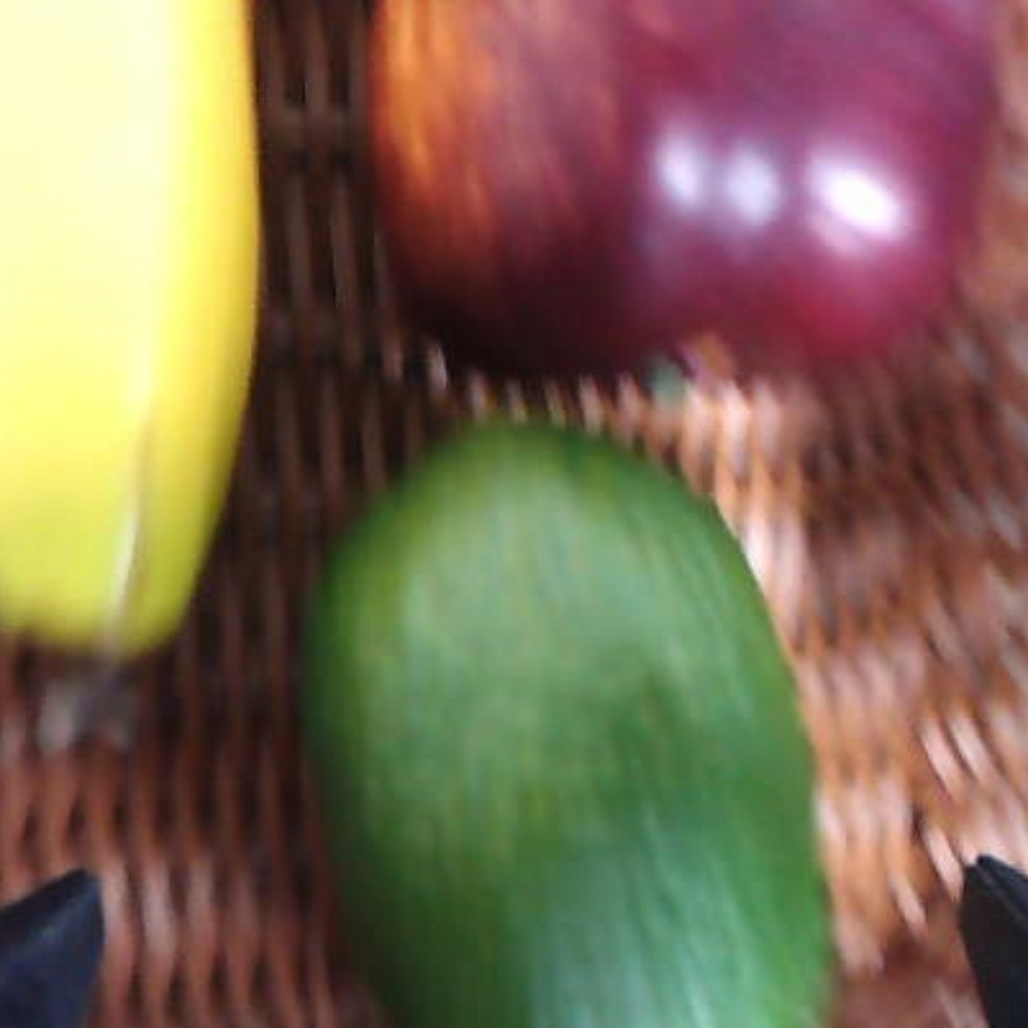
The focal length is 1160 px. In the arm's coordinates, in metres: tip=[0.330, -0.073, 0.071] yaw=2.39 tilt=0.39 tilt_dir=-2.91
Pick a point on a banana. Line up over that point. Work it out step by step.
Banana: at (47, 285)
Spot straight below the gripper: (546, 896)
Gap right in the image ≈ -0.047 m
Gap up in the image ≈ 0.060 m
Image right, in the arm's axes = (cos(yaw), sin(yaw)) = (cos(2.39), sin(2.39)) = (-0.731, 0.683)
Image up, in the arm's axes = (-sin(yaw), cos(yaw)) = (-0.683, -0.731)
Move = gap right * image right + gap up * image up = -0.047 * (-0.731, 0.683) + 0.060 * (-0.683, -0.731) = (-0.007, -0.076) m
New position = tip + move = (0.330, -0.073) + (-0.007, -0.076) = (0.323, -0.149) m
Distance to move = sqrt((-0.007)^2 + (-0.076)^2) = 0.076 m
Lined up to begin with (within 0.02 m)? 0.076 >= 0.02, so no
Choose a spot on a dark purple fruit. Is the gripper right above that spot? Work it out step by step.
Dark purple fruit: at (724, 165)
Spot straight below the gripper: (546, 896)
Gap right in the image ≈ 0.011 m
Gap up in the image ≈ 0.069 m
Image right, in the arm's axes = (cos(yaw), sin(yaw)) = (cos(2.39), sin(2.39)) = (-0.731, 0.683)
Image up, in the arm's axes = (-sin(yaw), cos(yaw)) = (-0.683, -0.731)
Move = gap right * image right + gap up * image up = 0.011 * (-0.731, 0.683) + 0.069 * (-0.683, -0.731) = (-0.055, -0.043) m
New position = tip + move = (0.330, -0.073) + (-0.055, -0.043) = (0.275, -0.116) m
Distance to move = sqrt((-0.055)^2 + (-0.043)^2) = 0.070 m
Lined up (within 0.02 m)? 0.070 >= 0.02, so no
